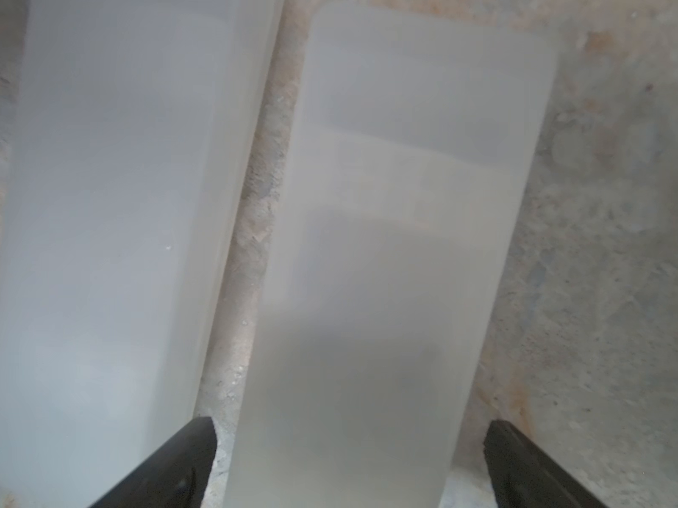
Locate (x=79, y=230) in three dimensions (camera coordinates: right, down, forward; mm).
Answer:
(-112, -9, 129)

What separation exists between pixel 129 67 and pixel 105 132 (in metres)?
0.027

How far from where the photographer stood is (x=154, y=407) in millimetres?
126

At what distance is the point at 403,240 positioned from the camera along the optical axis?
10.8 cm

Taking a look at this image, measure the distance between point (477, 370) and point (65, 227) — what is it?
0.182 metres

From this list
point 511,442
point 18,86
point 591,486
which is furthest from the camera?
point 18,86

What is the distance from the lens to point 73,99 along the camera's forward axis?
5.02 inches

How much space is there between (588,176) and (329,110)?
0.097 m

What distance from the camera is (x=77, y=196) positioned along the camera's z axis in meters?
0.129

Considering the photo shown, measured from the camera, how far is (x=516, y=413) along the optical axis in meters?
0.104

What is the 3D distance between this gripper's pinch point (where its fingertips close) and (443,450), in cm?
4.3

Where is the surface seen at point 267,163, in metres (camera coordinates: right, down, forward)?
(-0.028, -0.033, 0.116)

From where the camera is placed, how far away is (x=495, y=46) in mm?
102

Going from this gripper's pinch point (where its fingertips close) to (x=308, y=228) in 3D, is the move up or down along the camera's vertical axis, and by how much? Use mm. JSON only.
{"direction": "up", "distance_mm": 63}

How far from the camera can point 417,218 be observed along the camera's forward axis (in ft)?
0.353

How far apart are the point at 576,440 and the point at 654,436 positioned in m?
0.026

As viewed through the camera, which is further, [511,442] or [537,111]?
[537,111]

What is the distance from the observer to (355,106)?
4.35 inches

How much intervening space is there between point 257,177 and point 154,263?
0.185ft

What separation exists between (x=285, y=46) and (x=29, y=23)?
0.113 metres

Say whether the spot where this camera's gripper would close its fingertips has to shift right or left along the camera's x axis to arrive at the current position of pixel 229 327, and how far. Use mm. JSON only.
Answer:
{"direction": "left", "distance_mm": 50}

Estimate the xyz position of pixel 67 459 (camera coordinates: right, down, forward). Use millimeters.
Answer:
(-126, 89, 134)

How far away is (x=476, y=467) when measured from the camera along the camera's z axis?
0.106m

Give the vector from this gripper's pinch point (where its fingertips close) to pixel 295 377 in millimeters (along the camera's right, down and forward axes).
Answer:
(-22, -7, 22)

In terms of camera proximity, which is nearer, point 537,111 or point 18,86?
point 537,111

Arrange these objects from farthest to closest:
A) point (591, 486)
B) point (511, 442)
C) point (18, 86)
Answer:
point (18, 86)
point (591, 486)
point (511, 442)
